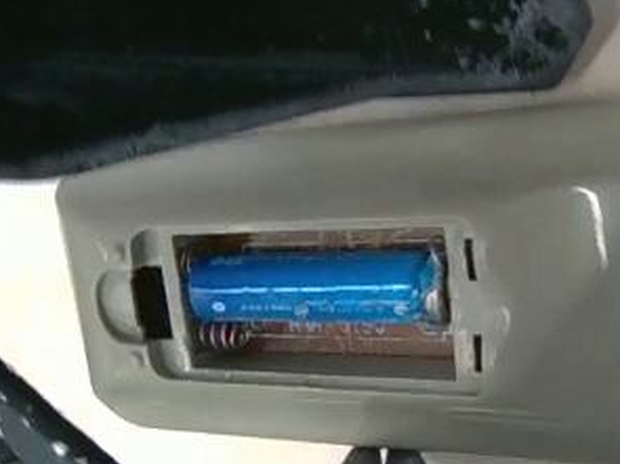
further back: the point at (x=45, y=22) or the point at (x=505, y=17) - The point at (x=505, y=17).
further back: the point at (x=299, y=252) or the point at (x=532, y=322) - The point at (x=299, y=252).
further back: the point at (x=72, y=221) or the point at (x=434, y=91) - The point at (x=72, y=221).
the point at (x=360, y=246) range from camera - 13.9 cm.
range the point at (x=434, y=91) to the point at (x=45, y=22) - 4.7 cm.
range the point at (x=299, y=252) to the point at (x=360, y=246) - 1.0 cm.
